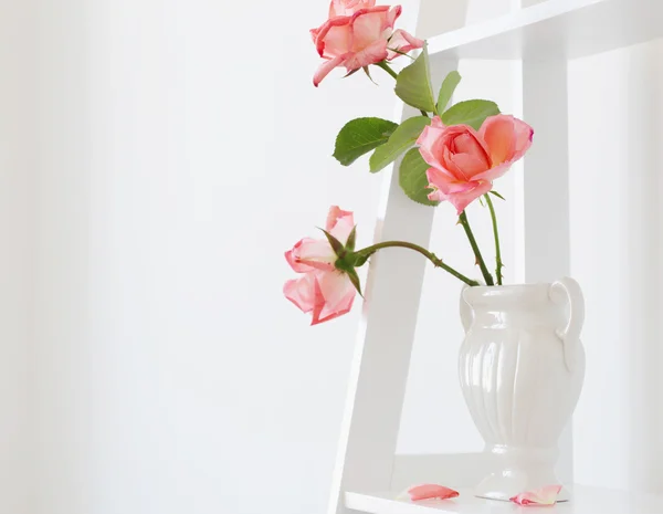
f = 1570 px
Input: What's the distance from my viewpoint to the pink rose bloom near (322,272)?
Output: 1186 mm.
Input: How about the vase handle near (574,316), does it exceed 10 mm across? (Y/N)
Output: Y.
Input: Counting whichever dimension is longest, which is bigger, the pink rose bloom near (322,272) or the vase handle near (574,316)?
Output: The pink rose bloom.
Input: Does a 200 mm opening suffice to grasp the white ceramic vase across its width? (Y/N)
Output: Y.
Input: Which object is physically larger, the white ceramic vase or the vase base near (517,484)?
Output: The white ceramic vase.
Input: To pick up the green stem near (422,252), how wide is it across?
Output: 5 mm.
